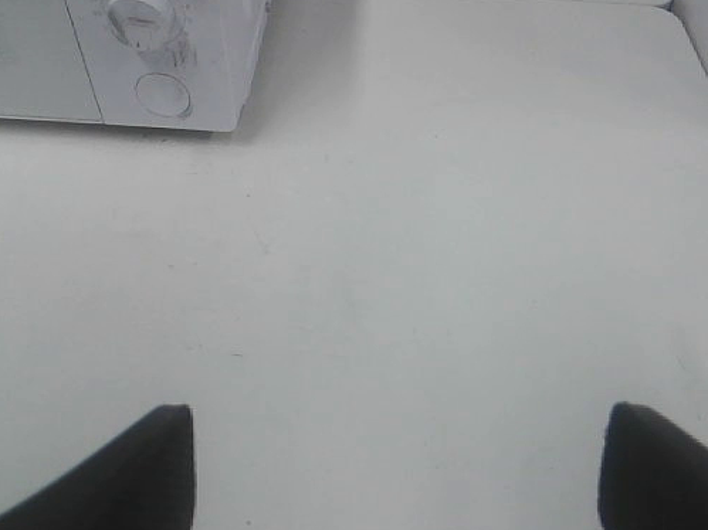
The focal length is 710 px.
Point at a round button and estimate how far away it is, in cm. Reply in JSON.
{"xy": [163, 94], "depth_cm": 48.1}
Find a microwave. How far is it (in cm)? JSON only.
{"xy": [138, 43], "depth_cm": 43.4}
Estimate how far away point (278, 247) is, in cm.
46.3
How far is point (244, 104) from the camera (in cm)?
55.5
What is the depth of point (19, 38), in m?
0.452
